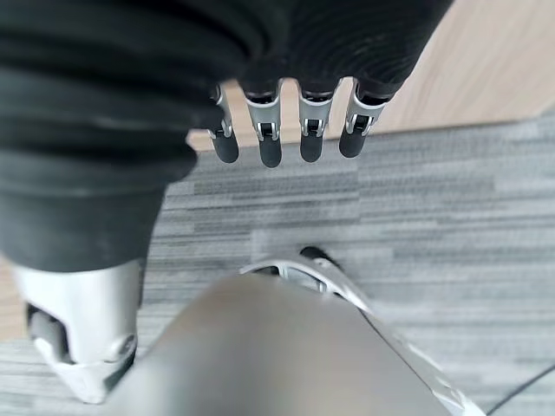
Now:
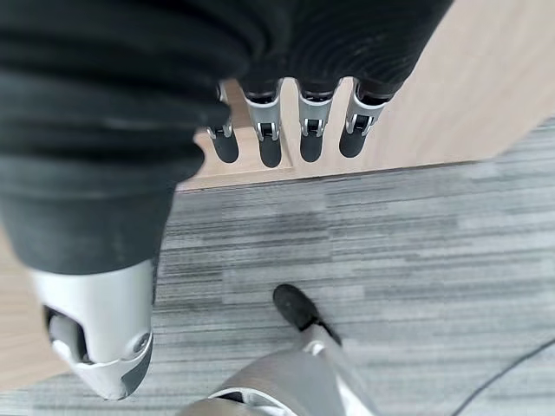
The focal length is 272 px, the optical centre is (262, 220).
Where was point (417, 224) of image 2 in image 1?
[452, 187]
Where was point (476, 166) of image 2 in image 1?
[516, 127]
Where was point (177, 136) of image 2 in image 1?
on the gripper
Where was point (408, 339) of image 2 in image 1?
[436, 300]
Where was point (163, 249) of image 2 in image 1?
[192, 208]
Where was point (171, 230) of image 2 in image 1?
[201, 189]
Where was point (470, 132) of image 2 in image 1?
[517, 84]
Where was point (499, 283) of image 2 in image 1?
[534, 248]
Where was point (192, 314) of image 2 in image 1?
[220, 271]
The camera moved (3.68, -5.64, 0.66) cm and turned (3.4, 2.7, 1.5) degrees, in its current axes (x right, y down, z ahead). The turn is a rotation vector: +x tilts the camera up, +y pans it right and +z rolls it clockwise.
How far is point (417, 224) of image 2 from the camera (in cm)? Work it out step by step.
In image 1: (452, 187)
Lens distortion: small
Without the rotation = (452, 187) rotated by (-3.4, -2.7, -1.5) degrees = (432, 199)
Disparity in y = 199 - 224 = -25 px
Pixels from centre = 199 - 220 = -21 px
Depth = (focal length * move down - pixels from centre * move ahead) / disparity = (272 * (-5.64) - (-21) * 0.66) / (-25) = (-1534.08 - (-13.86)) / (-25) = -1520.22 / (-25) = 60.8 cm
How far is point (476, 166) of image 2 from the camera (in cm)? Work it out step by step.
In image 1: (516, 127)
Lens distortion: small
Without the rotation = (516, 127) rotated by (-3.4, -2.7, -1.5) degrees = (487, 142)
Disparity in y = 142 - 166 = -24 px
Pixels from centre = 142 - 220 = -78 px
Depth = (focal length * move down - pixels from centre * move ahead) / disparity = (272 * (-5.64) - (-78) * 0.66) / (-24) = (-1534.08 - (-51.48)) / (-24) = -1482.6 / (-24) = 61.8 cm
